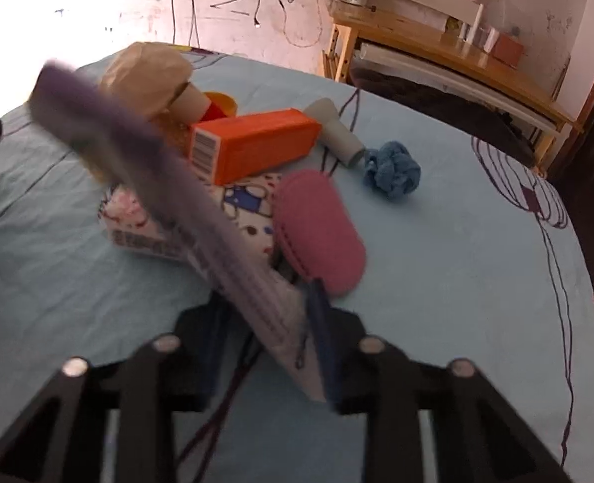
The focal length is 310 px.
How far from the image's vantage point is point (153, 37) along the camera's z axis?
1244 mm

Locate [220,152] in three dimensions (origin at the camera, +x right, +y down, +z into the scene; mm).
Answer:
(-35, -41, 134)

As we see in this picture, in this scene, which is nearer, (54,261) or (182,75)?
(54,261)

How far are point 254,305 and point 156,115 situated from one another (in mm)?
115

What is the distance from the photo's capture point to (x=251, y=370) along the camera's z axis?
0.366 ft

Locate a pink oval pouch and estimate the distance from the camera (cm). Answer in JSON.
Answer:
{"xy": [320, 232], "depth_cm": 13.7}

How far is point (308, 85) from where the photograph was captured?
0.918ft

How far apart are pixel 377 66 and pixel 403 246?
129.4cm

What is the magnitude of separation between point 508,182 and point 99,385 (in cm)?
33.7

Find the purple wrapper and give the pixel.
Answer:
(163, 180)

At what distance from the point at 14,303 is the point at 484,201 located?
31.7 centimetres

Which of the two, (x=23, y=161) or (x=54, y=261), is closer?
(x=54, y=261)

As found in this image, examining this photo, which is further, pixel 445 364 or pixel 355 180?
pixel 355 180

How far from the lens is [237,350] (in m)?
0.116

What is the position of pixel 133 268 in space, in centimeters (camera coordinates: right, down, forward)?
(-7.5, 1.4, 12.8)

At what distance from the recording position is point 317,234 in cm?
13.5

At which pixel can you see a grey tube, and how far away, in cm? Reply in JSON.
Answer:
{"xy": [338, 132], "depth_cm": 19.8}

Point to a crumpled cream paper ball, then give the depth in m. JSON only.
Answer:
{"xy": [148, 75], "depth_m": 0.121}

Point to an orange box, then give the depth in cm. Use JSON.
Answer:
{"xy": [253, 145], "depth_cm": 15.1}

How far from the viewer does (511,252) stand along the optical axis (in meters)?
0.188

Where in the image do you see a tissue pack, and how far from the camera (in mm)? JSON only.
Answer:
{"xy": [248, 210], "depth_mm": 129}

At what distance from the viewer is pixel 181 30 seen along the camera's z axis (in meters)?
1.223

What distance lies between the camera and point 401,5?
3.535 feet
